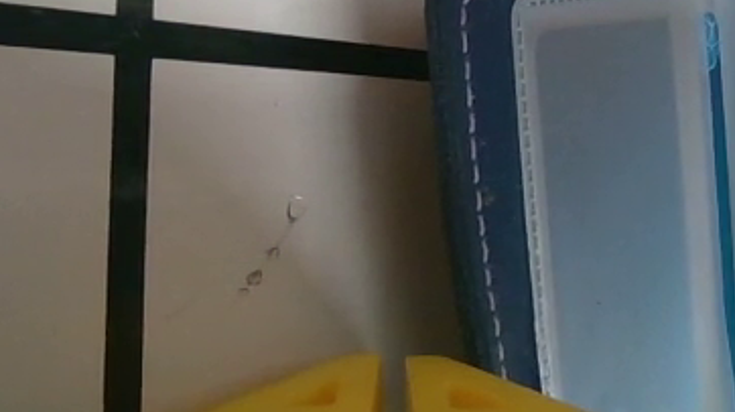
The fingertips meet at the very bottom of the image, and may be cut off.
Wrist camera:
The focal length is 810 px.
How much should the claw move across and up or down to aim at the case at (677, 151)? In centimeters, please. right by 4.3, up by 1.2
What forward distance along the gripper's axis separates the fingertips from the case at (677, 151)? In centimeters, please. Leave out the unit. 3.6
